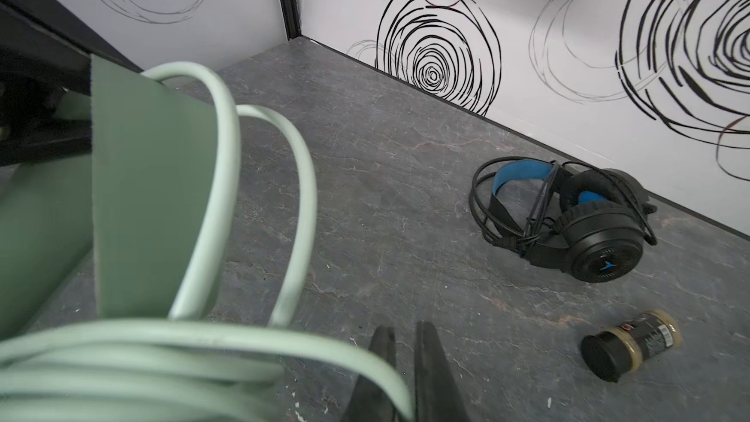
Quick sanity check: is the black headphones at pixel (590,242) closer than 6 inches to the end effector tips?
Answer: No.
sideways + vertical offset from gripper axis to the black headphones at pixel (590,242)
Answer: Right 8.5 inches / down 4.9 inches.
